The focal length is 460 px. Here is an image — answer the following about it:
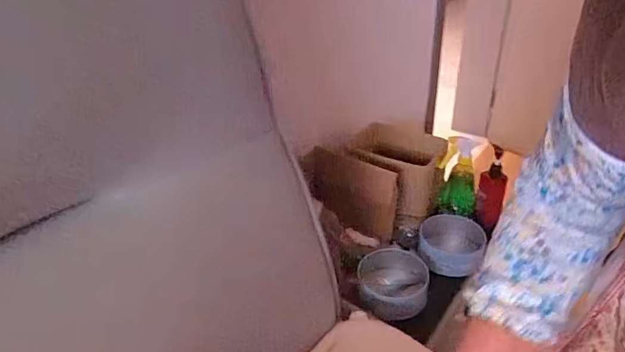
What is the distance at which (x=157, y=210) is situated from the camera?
0.579m

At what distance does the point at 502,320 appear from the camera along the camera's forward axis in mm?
369

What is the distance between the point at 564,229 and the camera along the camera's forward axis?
36.5 centimetres

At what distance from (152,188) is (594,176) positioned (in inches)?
18.09

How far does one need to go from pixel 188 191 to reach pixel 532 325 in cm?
40.8

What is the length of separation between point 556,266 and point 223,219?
0.400 meters

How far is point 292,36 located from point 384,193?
0.394m

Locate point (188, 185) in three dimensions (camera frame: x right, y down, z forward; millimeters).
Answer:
(-151, 13, 572)

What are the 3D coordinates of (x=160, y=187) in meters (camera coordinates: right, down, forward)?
(-0.181, 0.015, 0.565)

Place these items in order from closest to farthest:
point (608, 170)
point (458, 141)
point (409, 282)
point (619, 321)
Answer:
point (608, 170) → point (619, 321) → point (409, 282) → point (458, 141)

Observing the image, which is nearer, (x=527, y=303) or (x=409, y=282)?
(x=527, y=303)

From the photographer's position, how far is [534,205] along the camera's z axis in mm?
373

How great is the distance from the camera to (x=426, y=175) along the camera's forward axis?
0.987 meters

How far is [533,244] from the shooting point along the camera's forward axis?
370mm

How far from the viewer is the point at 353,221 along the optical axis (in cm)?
99.1

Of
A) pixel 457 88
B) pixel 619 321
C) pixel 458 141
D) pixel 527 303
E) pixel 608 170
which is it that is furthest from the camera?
pixel 457 88

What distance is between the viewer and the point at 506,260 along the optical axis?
38.4 cm

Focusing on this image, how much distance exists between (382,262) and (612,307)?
0.485 meters

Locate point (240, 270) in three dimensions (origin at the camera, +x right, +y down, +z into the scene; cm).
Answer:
(-10.0, 13.3, 64.6)

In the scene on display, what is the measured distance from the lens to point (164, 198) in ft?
1.888

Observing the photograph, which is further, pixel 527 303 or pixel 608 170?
pixel 527 303

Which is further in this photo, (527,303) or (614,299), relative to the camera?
(614,299)

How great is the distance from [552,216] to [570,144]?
0.076 m
